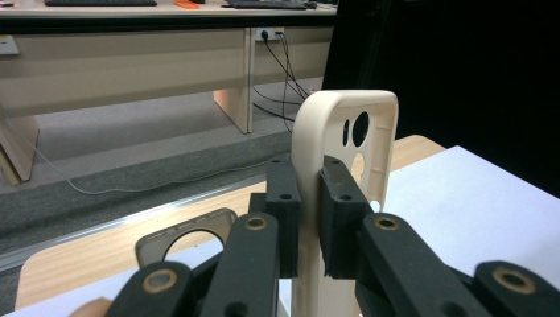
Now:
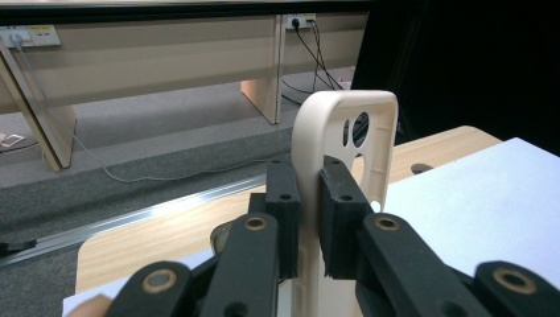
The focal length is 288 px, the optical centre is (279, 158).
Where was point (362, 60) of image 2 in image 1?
[329, 70]
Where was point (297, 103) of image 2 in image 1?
[270, 112]
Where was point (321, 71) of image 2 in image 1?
[291, 82]
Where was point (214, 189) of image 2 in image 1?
[184, 200]
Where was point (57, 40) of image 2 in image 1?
[15, 49]
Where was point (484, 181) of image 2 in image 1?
[424, 187]
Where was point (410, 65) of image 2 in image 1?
[373, 76]
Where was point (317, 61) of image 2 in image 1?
[287, 72]
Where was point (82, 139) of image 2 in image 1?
[45, 150]
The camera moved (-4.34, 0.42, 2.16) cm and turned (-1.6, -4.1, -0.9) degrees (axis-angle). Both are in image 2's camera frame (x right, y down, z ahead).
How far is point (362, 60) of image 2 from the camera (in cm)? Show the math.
Same point in image 1: (329, 70)
Lens distortion: small
Corrected for the turn = (329, 70) rotated by (1.6, 4.1, 0.9) degrees = (353, 61)
Disparity in x = 353 − 362 = -9 px, too small to triangulate
Depth ≈ 144.7 cm
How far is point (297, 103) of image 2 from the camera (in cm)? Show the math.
Same point in image 1: (270, 112)
Lens distortion: small
Corrected for the turn = (270, 112) rotated by (1.6, 4.1, 0.9) degrees = (291, 104)
Disparity in x = 291 − 297 = -6 px, too small to triangulate
Depth ≈ 213.3 cm
